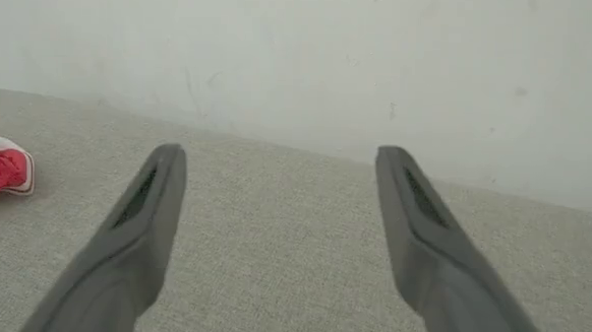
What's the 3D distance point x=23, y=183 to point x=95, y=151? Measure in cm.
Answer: Approximately 8.5 cm.
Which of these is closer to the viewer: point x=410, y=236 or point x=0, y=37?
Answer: Point x=410, y=236.
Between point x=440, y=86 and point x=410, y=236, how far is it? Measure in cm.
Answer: Approximately 46.6 cm.
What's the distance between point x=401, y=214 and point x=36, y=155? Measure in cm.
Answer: Approximately 41.7 cm.
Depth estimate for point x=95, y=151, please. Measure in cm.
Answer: Approximately 44.2 cm.
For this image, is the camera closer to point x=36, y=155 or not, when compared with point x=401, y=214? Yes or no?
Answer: No.
